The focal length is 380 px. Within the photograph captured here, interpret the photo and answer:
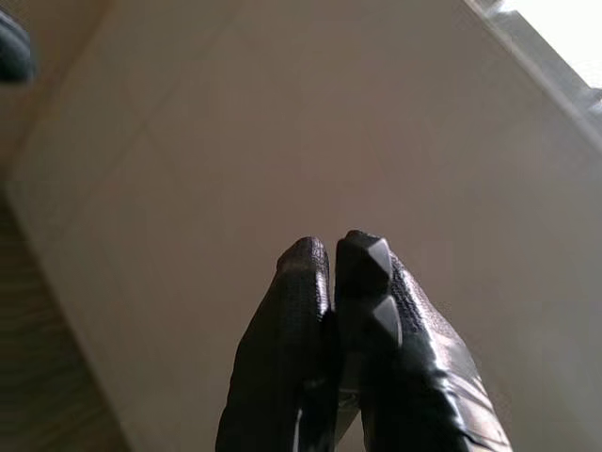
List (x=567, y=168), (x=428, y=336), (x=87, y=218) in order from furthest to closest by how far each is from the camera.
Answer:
(x=87, y=218), (x=567, y=168), (x=428, y=336)

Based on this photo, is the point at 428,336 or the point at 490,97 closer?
the point at 428,336

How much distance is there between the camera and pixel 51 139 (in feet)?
2.499

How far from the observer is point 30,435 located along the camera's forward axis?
70.8 cm

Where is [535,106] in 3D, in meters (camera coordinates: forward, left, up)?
(0.380, -0.234, 0.115)

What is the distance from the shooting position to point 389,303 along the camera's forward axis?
0.211 ft

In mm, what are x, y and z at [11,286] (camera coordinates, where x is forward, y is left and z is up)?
(746, 570, -127)

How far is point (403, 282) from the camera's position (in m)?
0.073

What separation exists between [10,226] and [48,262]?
107 mm

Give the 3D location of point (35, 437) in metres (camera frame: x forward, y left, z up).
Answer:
(0.709, 0.496, -0.400)

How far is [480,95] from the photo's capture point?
1.317 ft

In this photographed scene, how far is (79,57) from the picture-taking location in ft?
2.403

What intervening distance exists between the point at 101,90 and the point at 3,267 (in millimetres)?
399

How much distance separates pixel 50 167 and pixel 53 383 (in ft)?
1.391

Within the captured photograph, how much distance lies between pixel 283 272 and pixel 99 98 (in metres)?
0.784

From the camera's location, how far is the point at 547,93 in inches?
14.73

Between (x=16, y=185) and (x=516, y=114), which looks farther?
(x=16, y=185)

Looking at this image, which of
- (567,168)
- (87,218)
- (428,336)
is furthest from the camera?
(87,218)

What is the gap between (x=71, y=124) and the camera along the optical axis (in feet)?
2.446

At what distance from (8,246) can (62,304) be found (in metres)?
0.159

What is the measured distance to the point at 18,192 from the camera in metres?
0.818

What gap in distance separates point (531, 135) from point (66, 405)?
89.0cm

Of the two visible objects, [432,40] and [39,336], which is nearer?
[432,40]
